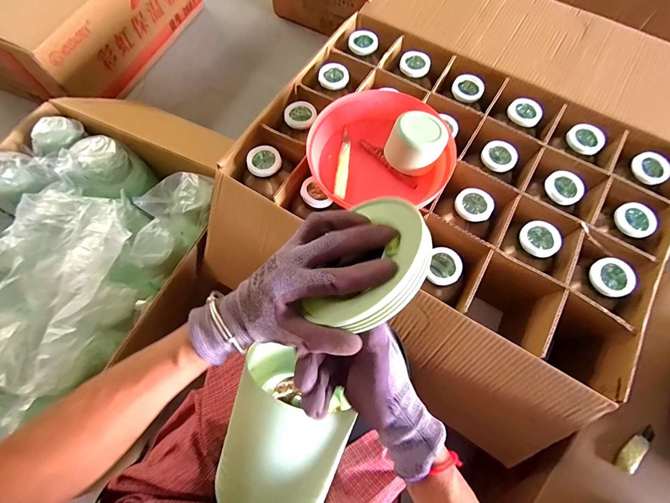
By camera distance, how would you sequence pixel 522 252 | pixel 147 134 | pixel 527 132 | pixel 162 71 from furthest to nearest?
pixel 162 71 > pixel 147 134 > pixel 527 132 > pixel 522 252

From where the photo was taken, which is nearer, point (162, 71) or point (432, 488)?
point (432, 488)

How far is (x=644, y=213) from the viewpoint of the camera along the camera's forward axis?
537mm

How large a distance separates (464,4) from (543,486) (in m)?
0.931

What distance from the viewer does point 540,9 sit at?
0.696m

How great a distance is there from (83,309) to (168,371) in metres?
0.415

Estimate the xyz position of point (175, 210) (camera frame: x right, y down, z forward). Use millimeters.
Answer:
(-331, -85, 689)

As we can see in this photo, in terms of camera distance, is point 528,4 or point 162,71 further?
point 162,71

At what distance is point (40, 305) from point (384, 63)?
798mm

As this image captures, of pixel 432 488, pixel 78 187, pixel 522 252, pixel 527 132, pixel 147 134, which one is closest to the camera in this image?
pixel 432 488

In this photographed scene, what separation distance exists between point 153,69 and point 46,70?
351mm

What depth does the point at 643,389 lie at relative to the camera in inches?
23.14

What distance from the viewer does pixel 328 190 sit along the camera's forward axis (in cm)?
53.5

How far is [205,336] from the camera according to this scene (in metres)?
0.280

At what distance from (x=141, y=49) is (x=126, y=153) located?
0.604 meters

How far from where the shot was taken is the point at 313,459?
0.308 meters

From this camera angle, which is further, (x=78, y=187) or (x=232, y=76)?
(x=232, y=76)

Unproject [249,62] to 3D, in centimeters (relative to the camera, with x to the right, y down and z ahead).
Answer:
(-30.3, -66.5, 116.8)

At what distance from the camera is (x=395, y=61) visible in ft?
2.301

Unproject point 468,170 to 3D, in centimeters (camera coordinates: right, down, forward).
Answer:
(23.0, -13.9, 57.3)

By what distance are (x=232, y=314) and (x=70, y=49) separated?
107.6cm

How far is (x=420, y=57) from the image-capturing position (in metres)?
0.665

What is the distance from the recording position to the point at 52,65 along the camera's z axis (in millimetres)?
881
